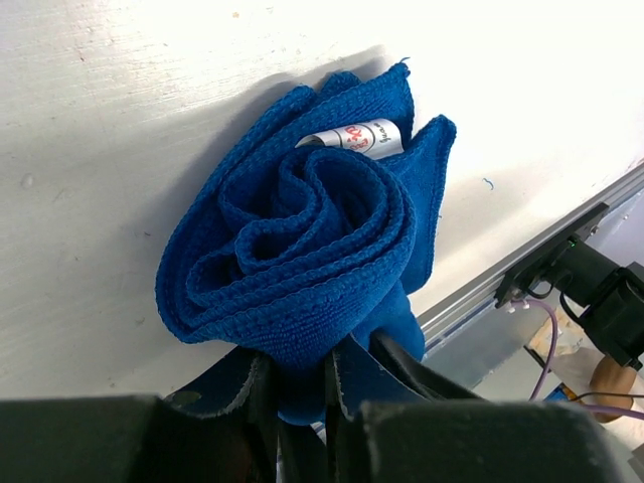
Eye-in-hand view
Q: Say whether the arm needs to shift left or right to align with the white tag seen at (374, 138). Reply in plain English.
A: Relative to the gripper, the white tag seen at (374, 138) is on the right.
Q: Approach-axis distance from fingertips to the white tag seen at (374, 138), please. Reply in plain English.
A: Along where the gripper points, the separation between its tips and the white tag seen at (374, 138) is 28 mm.
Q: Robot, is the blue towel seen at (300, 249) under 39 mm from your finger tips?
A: Nope.
